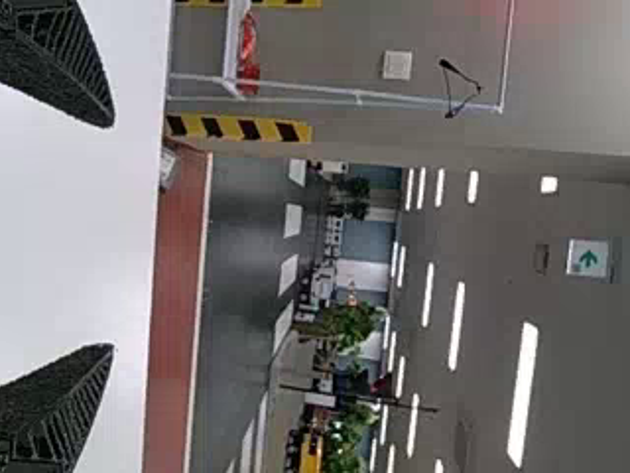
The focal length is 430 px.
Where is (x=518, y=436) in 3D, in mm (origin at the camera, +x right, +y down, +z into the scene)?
(1741, 1720, 3780)

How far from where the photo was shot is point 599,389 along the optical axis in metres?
2.797

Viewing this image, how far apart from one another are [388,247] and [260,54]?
1042.0 centimetres

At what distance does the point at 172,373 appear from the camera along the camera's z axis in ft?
9.114

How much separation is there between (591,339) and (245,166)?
9.817 ft

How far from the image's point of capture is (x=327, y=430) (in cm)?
999.7

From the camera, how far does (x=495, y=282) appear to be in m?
4.889

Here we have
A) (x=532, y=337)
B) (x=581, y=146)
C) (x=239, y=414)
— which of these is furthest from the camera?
(x=239, y=414)

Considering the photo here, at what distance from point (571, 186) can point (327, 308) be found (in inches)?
255.35

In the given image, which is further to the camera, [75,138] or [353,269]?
[353,269]

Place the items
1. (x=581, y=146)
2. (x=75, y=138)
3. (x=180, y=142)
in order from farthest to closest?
(x=180, y=142) > (x=581, y=146) > (x=75, y=138)

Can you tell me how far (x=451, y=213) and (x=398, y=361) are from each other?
4.816m

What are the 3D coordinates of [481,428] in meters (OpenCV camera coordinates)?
(1.814, 2.110, 4.804)

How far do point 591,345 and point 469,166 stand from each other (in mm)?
1527

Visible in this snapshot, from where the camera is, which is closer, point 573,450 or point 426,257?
point 573,450

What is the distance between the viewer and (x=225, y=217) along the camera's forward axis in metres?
3.508

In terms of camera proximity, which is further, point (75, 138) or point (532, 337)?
point (532, 337)

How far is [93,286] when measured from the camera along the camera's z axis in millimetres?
369

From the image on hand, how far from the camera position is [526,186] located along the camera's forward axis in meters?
4.283

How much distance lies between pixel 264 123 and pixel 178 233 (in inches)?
39.89

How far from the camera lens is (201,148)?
255.8 centimetres

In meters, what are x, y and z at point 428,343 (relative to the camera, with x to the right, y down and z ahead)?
(2.033, 1.949, 7.902)

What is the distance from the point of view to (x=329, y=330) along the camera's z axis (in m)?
8.574
